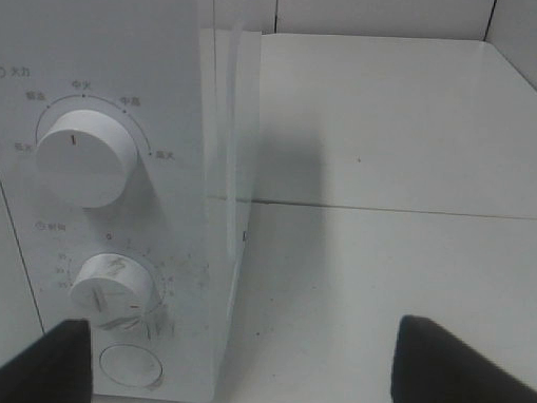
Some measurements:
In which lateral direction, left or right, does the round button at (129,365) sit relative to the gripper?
left
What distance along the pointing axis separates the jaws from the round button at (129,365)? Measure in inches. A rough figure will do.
6
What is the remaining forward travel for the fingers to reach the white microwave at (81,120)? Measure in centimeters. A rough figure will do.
11
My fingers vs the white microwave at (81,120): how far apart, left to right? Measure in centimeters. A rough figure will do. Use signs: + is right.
-6
